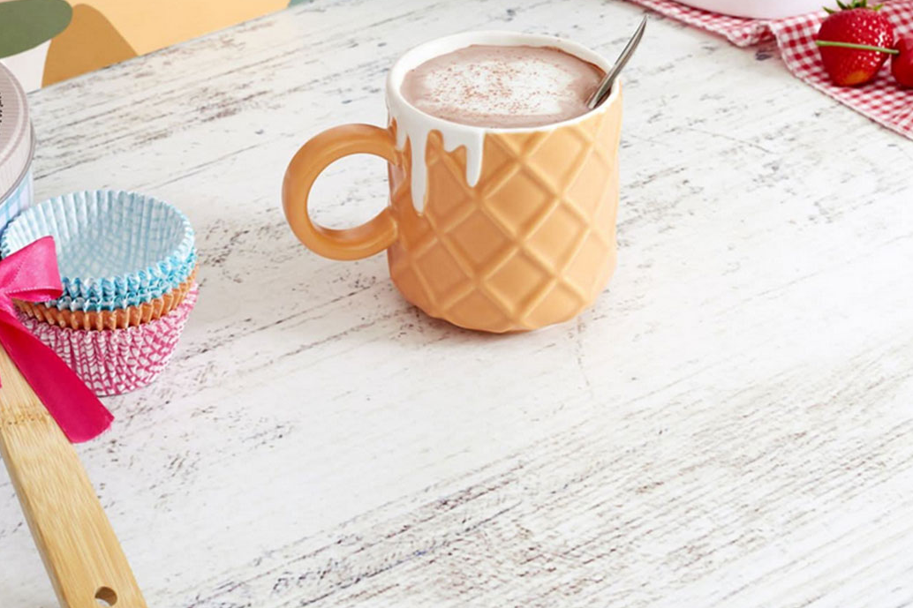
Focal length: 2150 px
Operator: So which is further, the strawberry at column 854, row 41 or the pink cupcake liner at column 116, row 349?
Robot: the strawberry
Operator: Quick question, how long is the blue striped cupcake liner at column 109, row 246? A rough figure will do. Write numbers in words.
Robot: seventy-three millimetres
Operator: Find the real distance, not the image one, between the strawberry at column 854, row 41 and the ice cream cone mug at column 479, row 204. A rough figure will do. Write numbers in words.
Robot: two hundred eighty-five millimetres
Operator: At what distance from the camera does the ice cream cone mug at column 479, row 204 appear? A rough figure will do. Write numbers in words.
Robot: seven hundred eighty-eight millimetres
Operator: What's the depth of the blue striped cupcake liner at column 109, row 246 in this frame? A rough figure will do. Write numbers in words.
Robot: eight hundred twenty-eight millimetres
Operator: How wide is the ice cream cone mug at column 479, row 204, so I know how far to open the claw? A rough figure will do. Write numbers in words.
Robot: one hundred twenty-three millimetres
